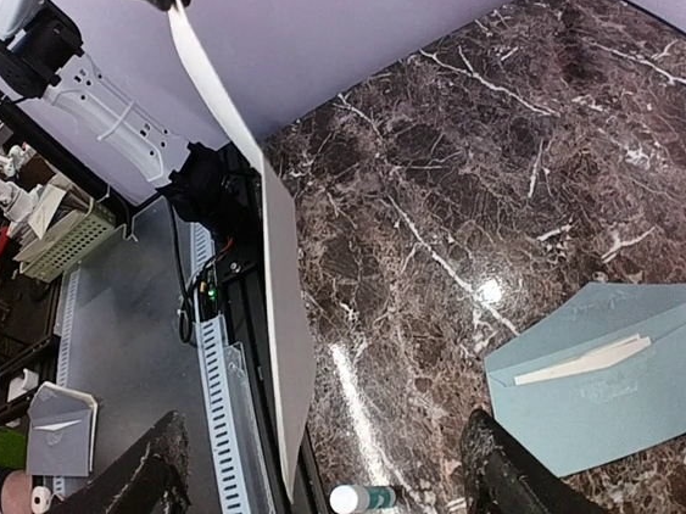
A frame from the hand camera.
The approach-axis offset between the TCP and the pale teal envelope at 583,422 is 11.6 cm.
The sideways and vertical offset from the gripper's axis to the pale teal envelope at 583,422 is 21.7 cm right and 18.3 cm down.
